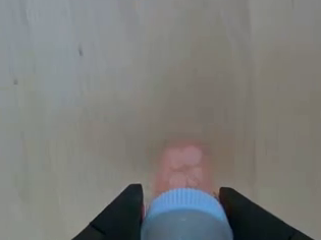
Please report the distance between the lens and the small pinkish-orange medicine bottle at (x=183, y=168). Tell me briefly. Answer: 5.7 inches or so.
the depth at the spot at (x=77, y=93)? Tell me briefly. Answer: Depth: 5.7 inches.
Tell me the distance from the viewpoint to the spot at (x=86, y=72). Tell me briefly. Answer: The depth is 5.7 inches.
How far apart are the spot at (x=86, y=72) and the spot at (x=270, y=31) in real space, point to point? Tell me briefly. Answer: Straight line: 3.1 inches.
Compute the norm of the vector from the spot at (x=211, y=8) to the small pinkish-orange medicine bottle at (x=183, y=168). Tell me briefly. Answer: That's roughly 2.7 inches.
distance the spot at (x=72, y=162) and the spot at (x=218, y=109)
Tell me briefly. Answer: Estimated: 2.7 inches.
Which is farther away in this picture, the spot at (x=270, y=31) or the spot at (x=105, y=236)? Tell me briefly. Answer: It's the spot at (x=270, y=31).
